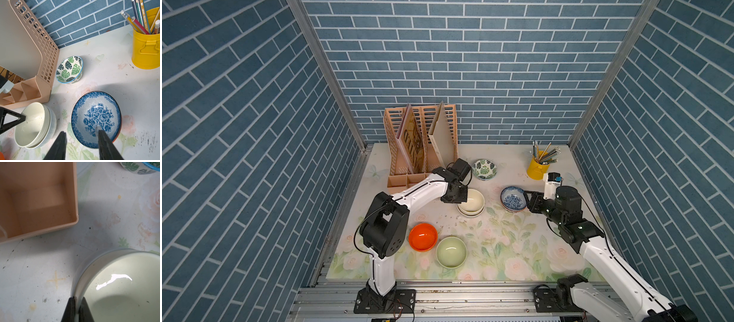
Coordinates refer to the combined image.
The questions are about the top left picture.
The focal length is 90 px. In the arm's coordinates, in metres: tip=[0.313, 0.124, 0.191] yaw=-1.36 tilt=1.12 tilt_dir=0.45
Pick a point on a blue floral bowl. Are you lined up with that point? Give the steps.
Blue floral bowl: at (95, 117)
Where the gripper would land if lowered straight down: (110, 143)
Offset right in the picture ≈ -0.025 m
Offset up in the picture ≈ 0.056 m
Picture right, in the arm's axes = (cos(yaw), sin(yaw)) = (cos(-1.36), sin(-1.36)) = (0.209, -0.978)
Picture up, in the arm's axes = (-sin(yaw), cos(yaw)) = (0.978, 0.209)
Move = offset right * picture right + offset up * picture up = -0.025 * (0.209, -0.978) + 0.056 * (0.978, 0.209) = (0.050, 0.036) m
New position = tip + move = (0.313, 0.124) + (0.050, 0.036) = (0.363, 0.160) m
Distance to move = sqrt(0.050^2 + 0.036^2) = 0.062 m
Lined up (within 0.02 m)? 0.062 >= 0.02, so no
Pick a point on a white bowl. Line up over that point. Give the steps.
White bowl: at (53, 124)
Where the gripper would land if lowered straight down: (110, 143)
Offset right in the picture ≈ -0.149 m
Offset up in the picture ≈ 0.043 m
Picture right, in the arm's axes = (cos(yaw), sin(yaw)) = (cos(-1.36), sin(-1.36)) = (0.209, -0.978)
Picture up, in the arm's axes = (-sin(yaw), cos(yaw)) = (0.978, 0.209)
Move = offset right * picture right + offset up * picture up = -0.149 * (0.209, -0.978) + 0.043 * (0.978, 0.209) = (0.011, 0.155) m
New position = tip + move = (0.313, 0.124) + (0.011, 0.155) = (0.324, 0.279) m
Distance to move = sqrt(0.011^2 + 0.155^2) = 0.155 m
Lined up to begin with (within 0.02 m)? 0.155 >= 0.02, so no
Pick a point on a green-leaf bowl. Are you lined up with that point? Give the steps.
Green-leaf bowl: at (69, 69)
Where the gripper would land if lowered straight down: (110, 143)
Offset right in the picture ≈ -0.130 m
Offset up in the picture ≈ 0.268 m
Picture right, in the arm's axes = (cos(yaw), sin(yaw)) = (cos(-1.36), sin(-1.36)) = (0.209, -0.978)
Picture up, in the arm's axes = (-sin(yaw), cos(yaw)) = (0.978, 0.209)
Move = offset right * picture right + offset up * picture up = -0.130 * (0.209, -0.978) + 0.268 * (0.978, 0.209) = (0.235, 0.183) m
New position = tip + move = (0.313, 0.124) + (0.235, 0.183) = (0.548, 0.307) m
Distance to move = sqrt(0.235^2 + 0.183^2) = 0.298 m
Lined up (within 0.02 m)? 0.298 >= 0.02, so no
